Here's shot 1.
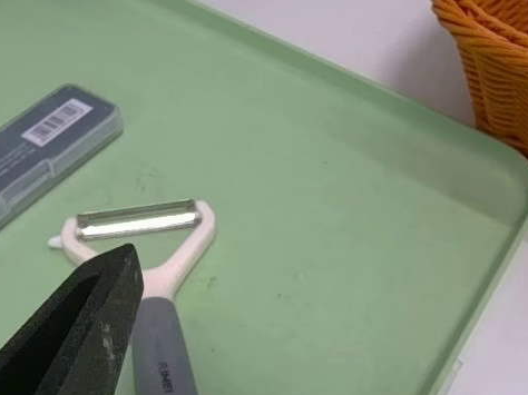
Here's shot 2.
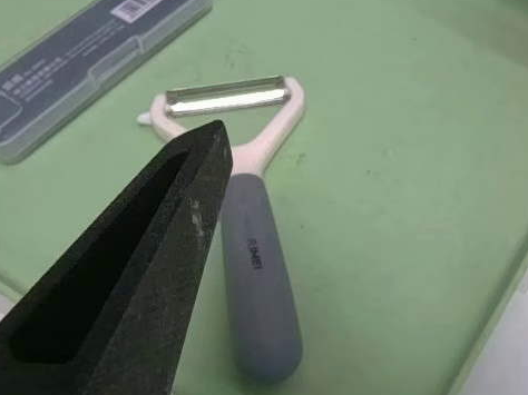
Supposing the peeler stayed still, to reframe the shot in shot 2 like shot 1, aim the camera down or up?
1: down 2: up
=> 2
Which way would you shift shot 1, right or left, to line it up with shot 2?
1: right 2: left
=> 1
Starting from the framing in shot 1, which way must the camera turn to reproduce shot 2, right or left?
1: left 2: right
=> 1
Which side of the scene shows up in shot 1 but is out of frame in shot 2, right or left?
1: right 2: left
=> 1
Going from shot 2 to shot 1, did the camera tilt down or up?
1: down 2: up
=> 2
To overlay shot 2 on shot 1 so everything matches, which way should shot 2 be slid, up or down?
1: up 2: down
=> 2
